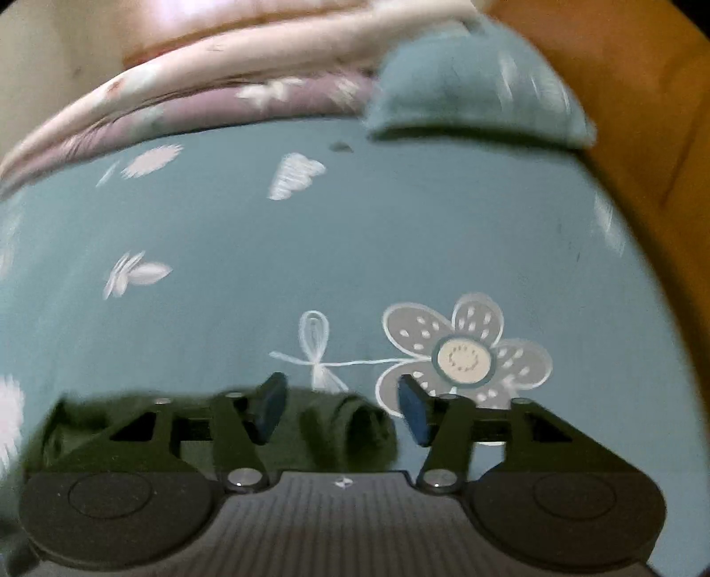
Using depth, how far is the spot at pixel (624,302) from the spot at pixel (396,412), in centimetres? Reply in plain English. About 31.9 cm.
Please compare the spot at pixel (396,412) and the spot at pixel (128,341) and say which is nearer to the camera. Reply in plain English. Pretty sure it's the spot at pixel (396,412).
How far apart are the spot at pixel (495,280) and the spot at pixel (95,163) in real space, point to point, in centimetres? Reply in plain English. Looks like 101.3 cm.
